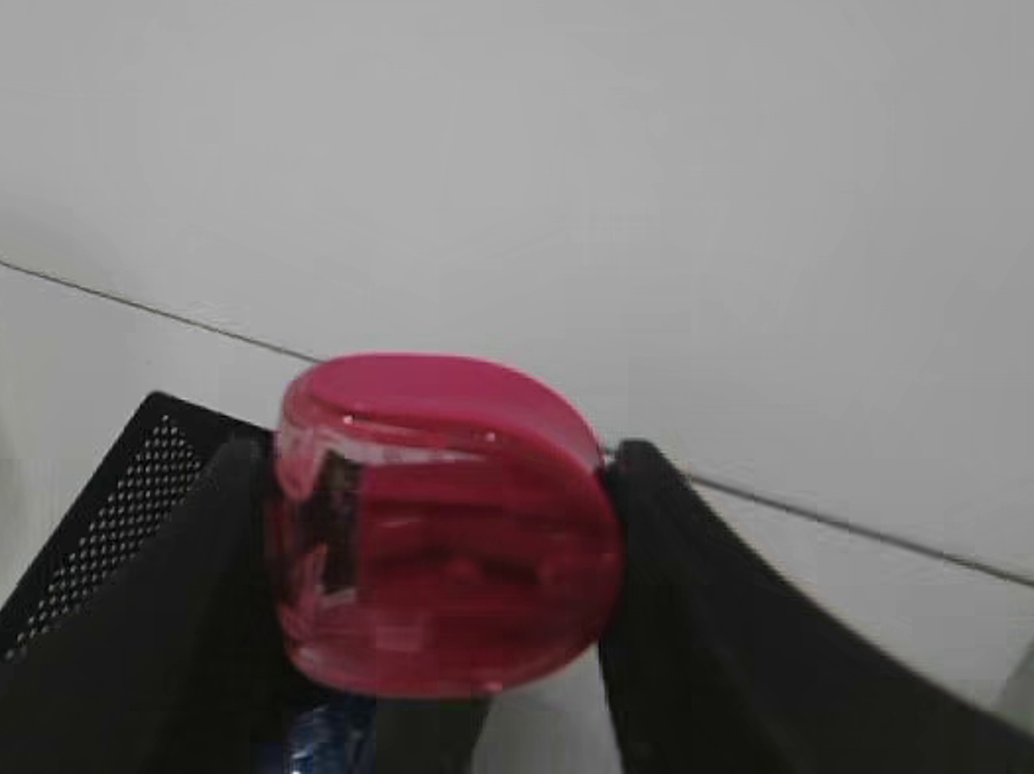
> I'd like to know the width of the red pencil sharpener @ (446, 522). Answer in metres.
0.036 metres
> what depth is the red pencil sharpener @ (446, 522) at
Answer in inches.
4.1 inches
